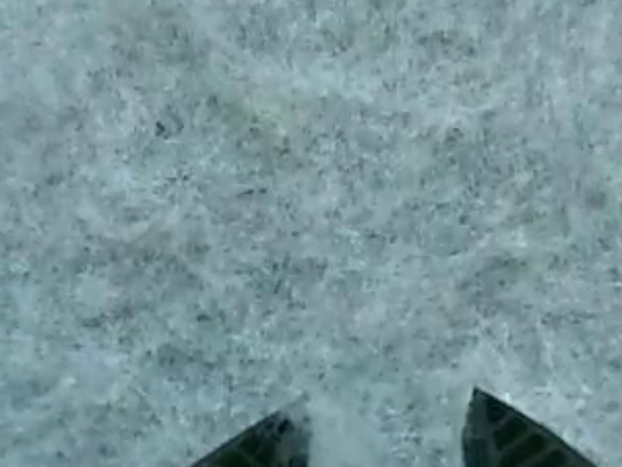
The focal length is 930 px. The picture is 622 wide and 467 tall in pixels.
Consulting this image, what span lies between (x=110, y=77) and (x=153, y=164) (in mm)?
15

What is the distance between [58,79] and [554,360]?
0.082m

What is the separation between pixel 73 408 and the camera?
0.132 m

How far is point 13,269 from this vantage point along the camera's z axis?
13.7 cm

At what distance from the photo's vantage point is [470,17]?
0.135 metres

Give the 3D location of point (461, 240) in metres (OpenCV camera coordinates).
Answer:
(0.021, 0.001, 0.130)

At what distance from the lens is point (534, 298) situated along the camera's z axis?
12.7 centimetres

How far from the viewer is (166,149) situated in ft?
0.449

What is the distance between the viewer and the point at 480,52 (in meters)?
0.134

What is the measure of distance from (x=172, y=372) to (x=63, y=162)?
0.035m

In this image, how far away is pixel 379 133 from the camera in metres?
0.134

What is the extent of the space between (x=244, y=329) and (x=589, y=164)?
0.176 feet

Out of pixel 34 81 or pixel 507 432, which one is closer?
pixel 507 432

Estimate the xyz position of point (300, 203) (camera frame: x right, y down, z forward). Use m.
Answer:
(-0.001, -0.004, 0.133)

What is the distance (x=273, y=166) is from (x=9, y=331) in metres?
0.044

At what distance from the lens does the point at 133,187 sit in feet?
0.448

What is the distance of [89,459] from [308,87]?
0.200 ft

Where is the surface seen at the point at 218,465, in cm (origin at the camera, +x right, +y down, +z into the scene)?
(-1.1, 2.7, 10.9)

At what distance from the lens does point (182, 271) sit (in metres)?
0.134
